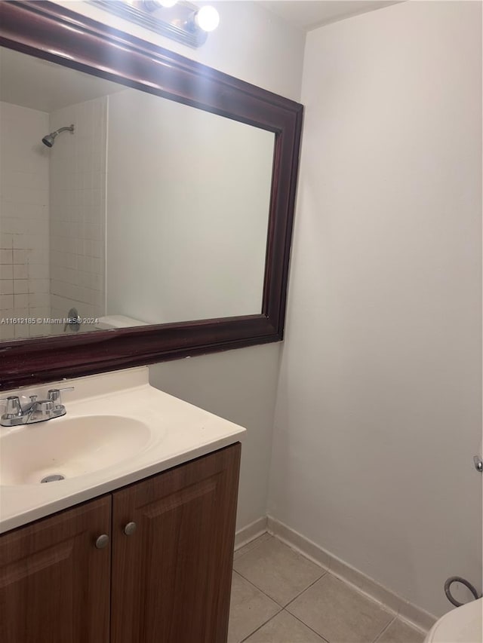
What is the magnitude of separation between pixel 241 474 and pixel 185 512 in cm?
89

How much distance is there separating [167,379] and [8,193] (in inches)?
29.2

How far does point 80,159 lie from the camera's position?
58.2 inches

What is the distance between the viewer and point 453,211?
1462mm

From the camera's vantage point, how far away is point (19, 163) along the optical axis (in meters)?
1.31

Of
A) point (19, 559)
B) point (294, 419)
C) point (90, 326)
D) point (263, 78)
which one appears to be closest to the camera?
point (19, 559)

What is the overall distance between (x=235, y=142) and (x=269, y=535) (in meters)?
1.72

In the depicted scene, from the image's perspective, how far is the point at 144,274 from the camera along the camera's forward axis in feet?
5.82

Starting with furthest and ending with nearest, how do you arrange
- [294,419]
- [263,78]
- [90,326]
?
[294,419] > [263,78] > [90,326]

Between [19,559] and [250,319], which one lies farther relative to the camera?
[250,319]

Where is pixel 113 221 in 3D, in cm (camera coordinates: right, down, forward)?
(-45, -35, 162)

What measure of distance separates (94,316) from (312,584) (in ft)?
4.42

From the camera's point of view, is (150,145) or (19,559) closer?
(19,559)

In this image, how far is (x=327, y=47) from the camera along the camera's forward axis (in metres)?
1.72

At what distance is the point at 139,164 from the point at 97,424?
0.98 metres

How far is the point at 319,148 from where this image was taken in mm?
1793

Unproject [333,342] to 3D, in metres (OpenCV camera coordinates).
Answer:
(0.36, 0.08, 1.82)

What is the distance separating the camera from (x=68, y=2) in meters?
1.13

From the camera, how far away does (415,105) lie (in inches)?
59.7

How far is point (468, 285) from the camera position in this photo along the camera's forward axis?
4.76 ft

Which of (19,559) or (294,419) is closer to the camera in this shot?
(19,559)

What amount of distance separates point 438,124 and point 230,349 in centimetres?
103

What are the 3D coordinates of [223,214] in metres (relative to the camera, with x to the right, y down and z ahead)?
(-0.07, -0.44, 1.90)
